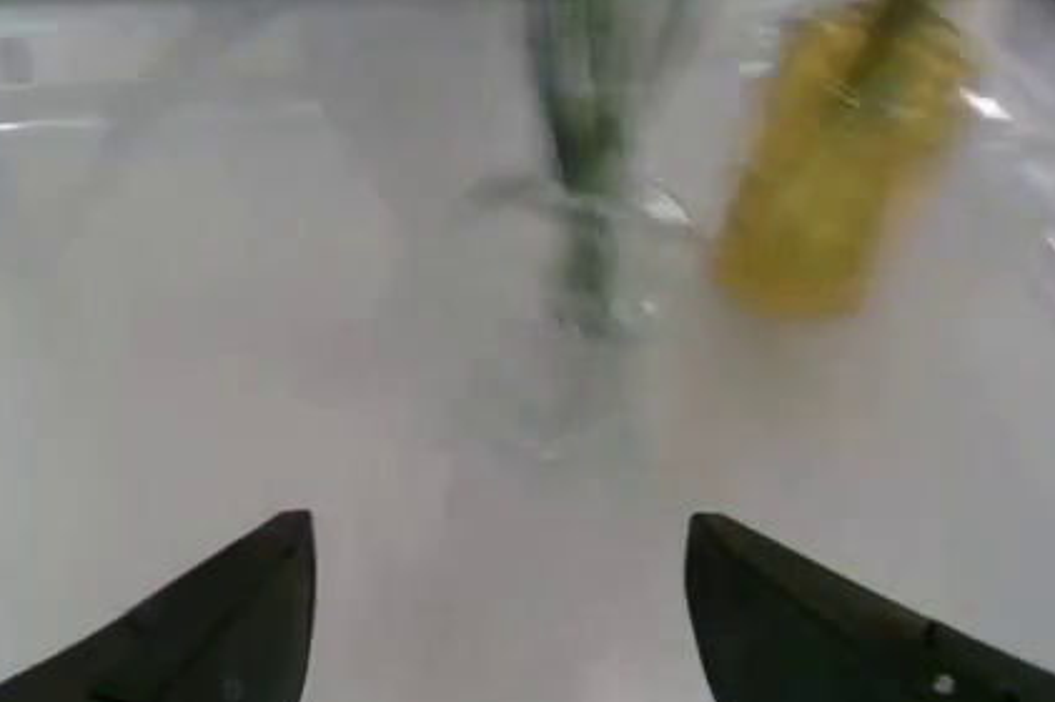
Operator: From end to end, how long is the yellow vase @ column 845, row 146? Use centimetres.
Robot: 10.8 cm
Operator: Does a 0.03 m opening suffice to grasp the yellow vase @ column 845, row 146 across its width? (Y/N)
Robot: N
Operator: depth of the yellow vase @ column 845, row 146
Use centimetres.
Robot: 27.7 cm
